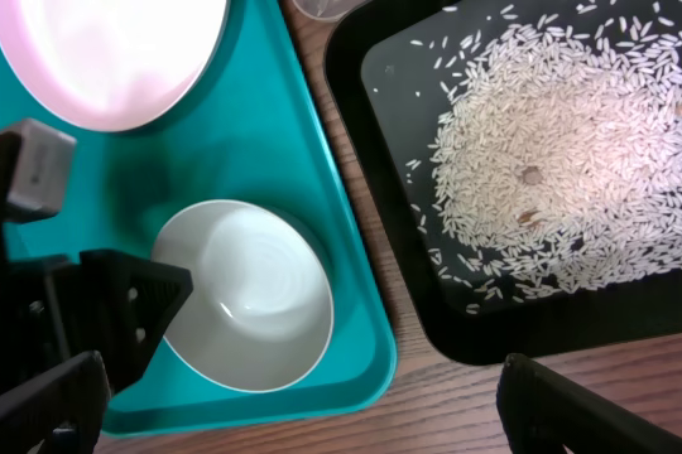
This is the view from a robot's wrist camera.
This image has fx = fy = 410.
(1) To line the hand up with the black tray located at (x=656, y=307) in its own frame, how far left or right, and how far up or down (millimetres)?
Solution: The in-plane displacement from the gripper axis to the black tray located at (x=656, y=307) amounts to 172 mm to the right and 47 mm down.
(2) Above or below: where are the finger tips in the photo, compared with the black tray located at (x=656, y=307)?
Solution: The finger tips appear below the black tray located at (x=656, y=307) in the photo.
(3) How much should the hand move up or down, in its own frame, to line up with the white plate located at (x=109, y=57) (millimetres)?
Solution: The gripper's vertical error to the white plate located at (x=109, y=57), expressed in its own frame, is 60 mm up.
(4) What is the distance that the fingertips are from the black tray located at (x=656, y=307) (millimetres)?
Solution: Straight-line range from the fingertips to the black tray located at (x=656, y=307): 200 mm.
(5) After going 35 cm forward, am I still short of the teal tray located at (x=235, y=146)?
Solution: No.
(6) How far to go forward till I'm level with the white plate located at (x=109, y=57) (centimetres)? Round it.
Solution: Measured along the approach axis, the fingertips are short of the white plate located at (x=109, y=57) by 22 cm.
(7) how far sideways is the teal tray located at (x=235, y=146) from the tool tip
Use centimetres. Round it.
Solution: Measured left/right from the fingertips, the teal tray located at (x=235, y=146) sits 4 cm to the left.
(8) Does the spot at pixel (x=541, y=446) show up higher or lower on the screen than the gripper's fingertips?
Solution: In the image, the spot at pixel (x=541, y=446) appears lower than the gripper's fingertips.
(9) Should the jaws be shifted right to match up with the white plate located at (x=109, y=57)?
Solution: No.
